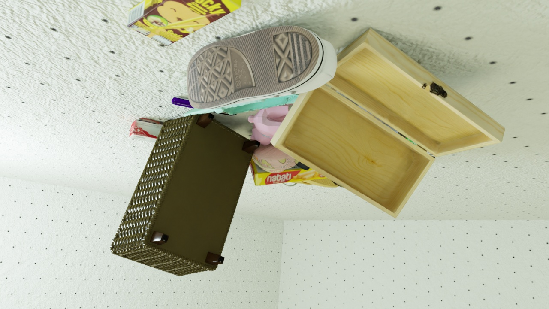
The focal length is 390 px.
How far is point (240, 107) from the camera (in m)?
0.67
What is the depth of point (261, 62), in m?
0.51
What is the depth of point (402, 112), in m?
0.55
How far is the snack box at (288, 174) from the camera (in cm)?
97.9
